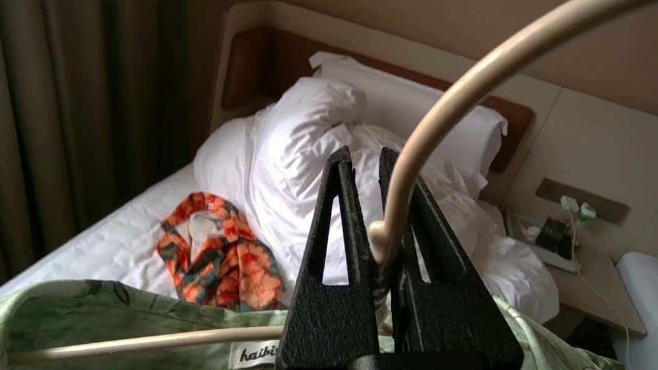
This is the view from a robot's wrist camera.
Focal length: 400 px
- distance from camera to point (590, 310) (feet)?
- 4.5 ft.
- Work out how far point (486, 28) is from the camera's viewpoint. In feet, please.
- 4.8 ft.
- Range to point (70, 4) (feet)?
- 4.8 ft.
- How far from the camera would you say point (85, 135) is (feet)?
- 5.5 ft.
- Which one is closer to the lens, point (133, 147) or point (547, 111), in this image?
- Point (547, 111).
